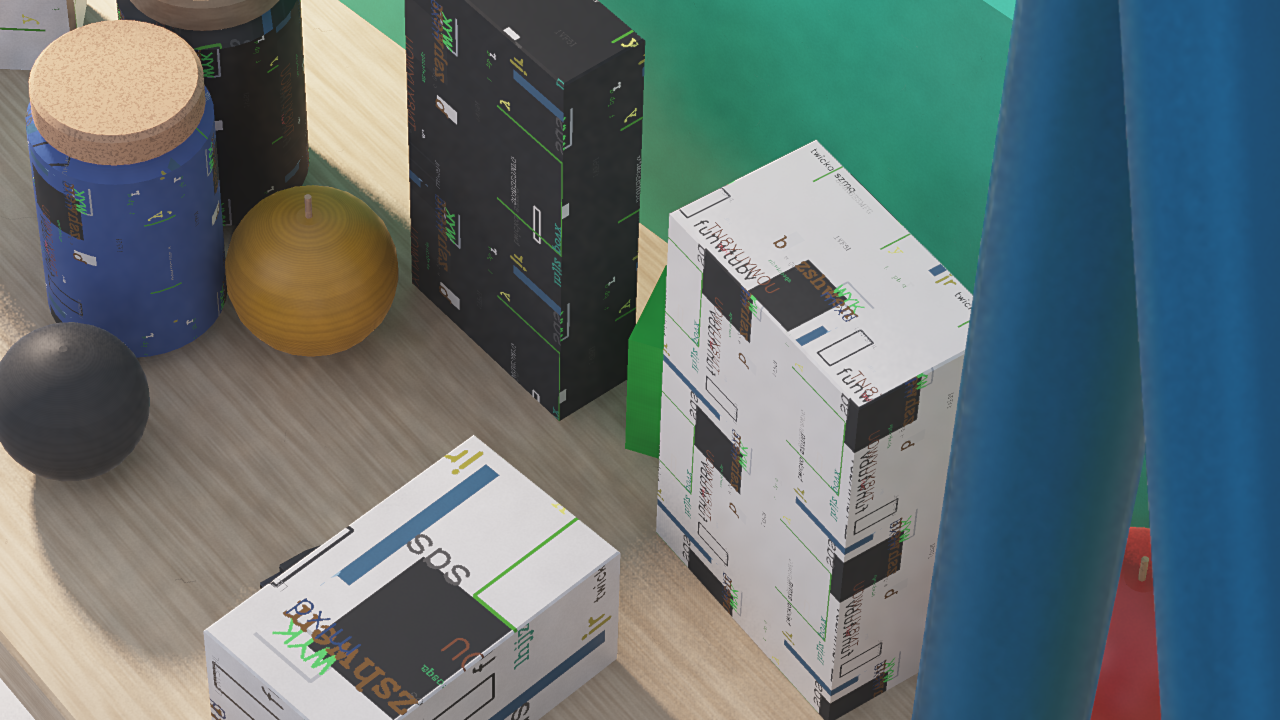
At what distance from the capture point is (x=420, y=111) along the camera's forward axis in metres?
1.466

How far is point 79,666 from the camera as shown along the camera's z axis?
142.3 cm

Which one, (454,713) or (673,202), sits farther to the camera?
(673,202)

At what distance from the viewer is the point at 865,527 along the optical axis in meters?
1.340

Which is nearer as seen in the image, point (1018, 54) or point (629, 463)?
point (1018, 54)

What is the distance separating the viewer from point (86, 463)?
1.448 m

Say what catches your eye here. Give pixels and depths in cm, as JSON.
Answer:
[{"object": "jar", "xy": [127, 184], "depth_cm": 144.0}]

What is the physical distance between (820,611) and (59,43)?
340mm

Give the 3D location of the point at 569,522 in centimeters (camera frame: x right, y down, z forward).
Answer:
(-2.4, 5.5, 139.3)

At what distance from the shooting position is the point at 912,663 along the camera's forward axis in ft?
4.664

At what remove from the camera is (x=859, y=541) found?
1343mm

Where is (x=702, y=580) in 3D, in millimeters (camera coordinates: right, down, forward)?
(22, 78, 1451)

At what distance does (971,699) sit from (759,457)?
33.7 centimetres

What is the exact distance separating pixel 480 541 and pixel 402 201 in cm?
22.5

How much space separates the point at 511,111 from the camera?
1410 millimetres

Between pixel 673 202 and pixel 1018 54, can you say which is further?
pixel 673 202

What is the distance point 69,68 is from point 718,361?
10.41 inches

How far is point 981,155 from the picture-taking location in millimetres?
1382
